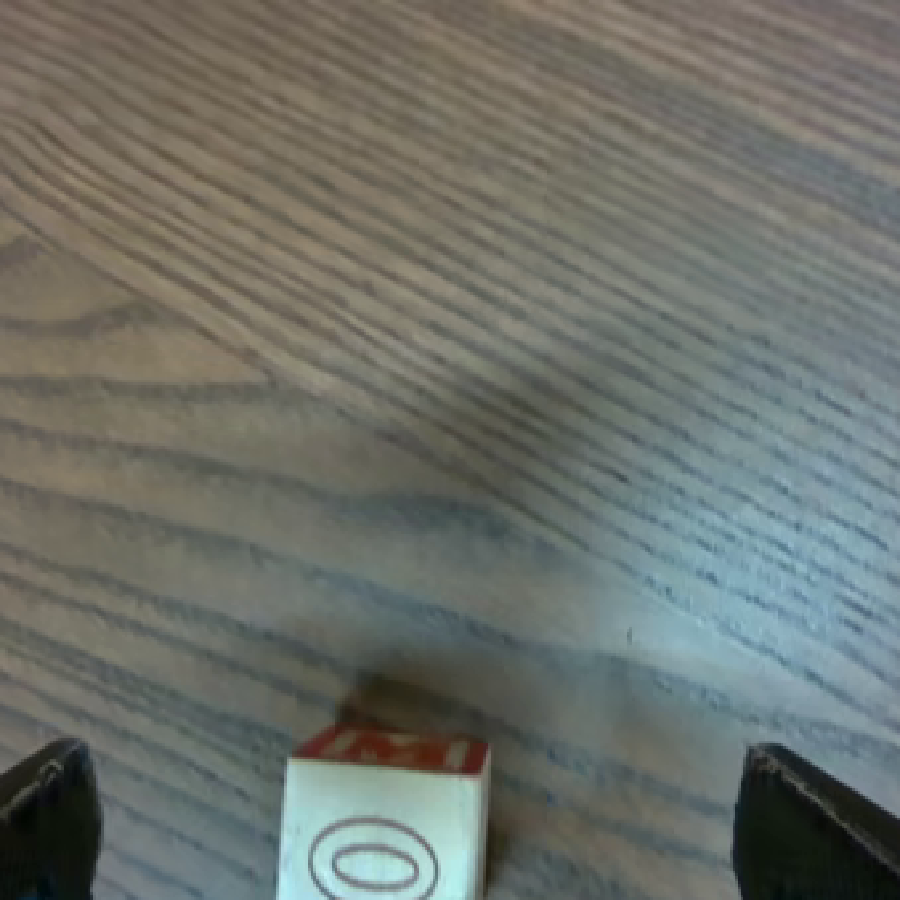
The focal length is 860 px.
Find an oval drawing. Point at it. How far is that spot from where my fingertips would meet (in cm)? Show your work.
Where the fingertips would meet: at (410, 790), depth ≈ 9.5 cm
Oval drawing: at (370, 858), depth ≈ 12.8 cm
Forward = object depth − fingertip depth = 12.8 − 9.5 = 3.3 cm
Right of the fingertips ≈ -0.6 cm
Down from the fingertips ≈ 2.2 cm
Distance = √(forward² + right² + down²) = √(3.3² + (-0.6)² + 2.2²) = 4.0 cm
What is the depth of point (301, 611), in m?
0.165
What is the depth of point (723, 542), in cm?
15.7
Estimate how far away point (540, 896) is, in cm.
15.3
